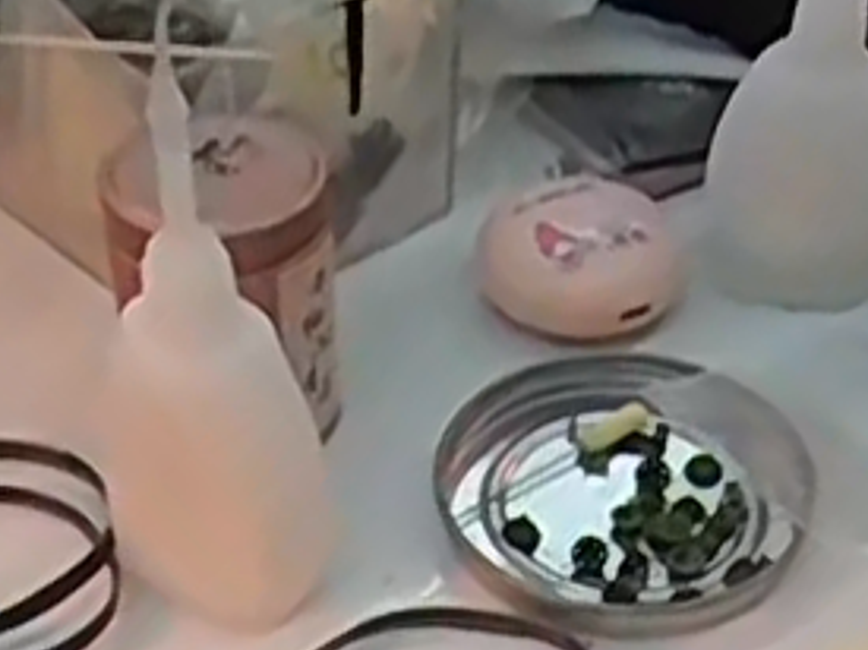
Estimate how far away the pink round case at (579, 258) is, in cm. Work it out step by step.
Opposite edges: (476, 258), (682, 258)
Actual size ≈ 4.9 cm
Size in the image = 682 - 476 = 206 px
Focal length ≈ 1810 px
Distance = focal length * actual size / size in the image = 1810 * 4.9 / 206 = 43.1 cm
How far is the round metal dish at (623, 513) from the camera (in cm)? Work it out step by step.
Opposite edges: (433, 494), (816, 494)
Actual size ≈ 8.2 cm
Size in the image = 816 - 433 = 383 px
Distance = focal length * actual size / size in the image = 1810 * 8.2 / 383 = 38.8 cm
